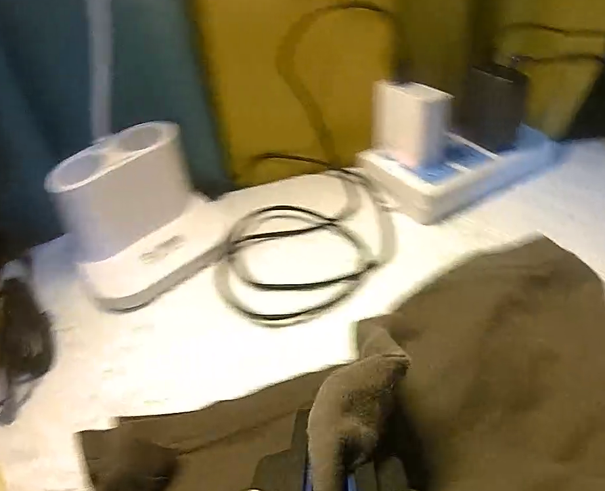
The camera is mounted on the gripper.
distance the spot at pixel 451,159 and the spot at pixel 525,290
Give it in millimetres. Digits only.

146

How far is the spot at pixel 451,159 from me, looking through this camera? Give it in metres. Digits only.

0.29

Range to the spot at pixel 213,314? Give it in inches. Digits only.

9

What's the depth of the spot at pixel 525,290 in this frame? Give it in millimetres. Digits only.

176

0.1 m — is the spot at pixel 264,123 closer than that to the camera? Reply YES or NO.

NO

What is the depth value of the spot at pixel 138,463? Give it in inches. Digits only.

5

